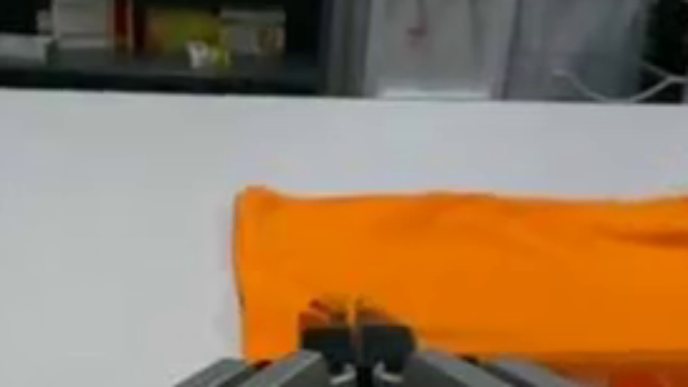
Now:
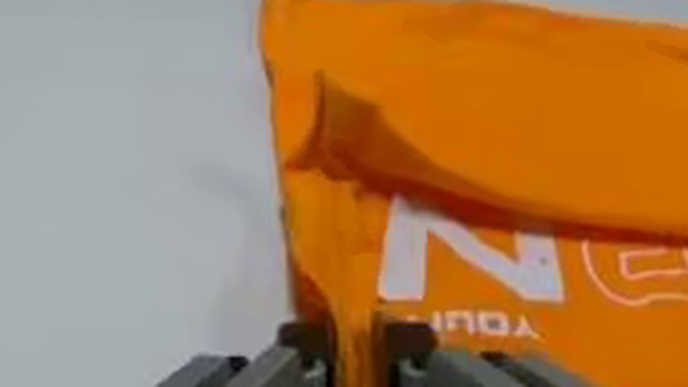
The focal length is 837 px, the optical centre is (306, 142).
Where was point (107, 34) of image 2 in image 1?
[90, 263]
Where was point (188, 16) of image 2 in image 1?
[166, 233]
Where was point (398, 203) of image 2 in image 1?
out of view
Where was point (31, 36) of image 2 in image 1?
[18, 273]
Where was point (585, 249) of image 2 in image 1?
out of view
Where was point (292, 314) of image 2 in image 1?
out of view
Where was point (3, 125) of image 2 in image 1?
out of view
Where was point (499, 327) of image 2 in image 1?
out of view
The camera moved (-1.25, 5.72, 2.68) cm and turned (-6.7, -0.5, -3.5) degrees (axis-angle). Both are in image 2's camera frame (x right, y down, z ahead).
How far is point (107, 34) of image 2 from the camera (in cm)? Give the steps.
In image 1: (90, 263)
Lens distortion: small
Corrected for the turn = (90, 263) rotated by (6.7, 0.5, 3.5) degrees = (96, 151)
Shift in y = 151 - 34 = 117 px
Pixels from centre = 151 - 142 = 9 px
Depth = (focal length × move down - pixels from centre × move ahead) / shift = (837 × 5.72 - 9 × 2.68) / 117 = (4787.64 - 24.12) / 117 = 4763.52 / 117 = 40.7 cm
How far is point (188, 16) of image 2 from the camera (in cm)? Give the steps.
In image 1: (166, 233)
Lens distortion: small
Corrected for the turn = (166, 233) rotated by (6.7, 0.5, 3.5) degrees = (172, 126)
Shift in y = 126 - 16 = 110 px
Pixels from centre = 126 - 142 = -16 px
Depth = (focal length × move down - pixels from centre × move ahead) / shift = (837 × 5.72 - (-16) × 2.68) / 110 = (4787.64 - (-42.88)) / 110 = 4830.52 / 110 = 43.9 cm
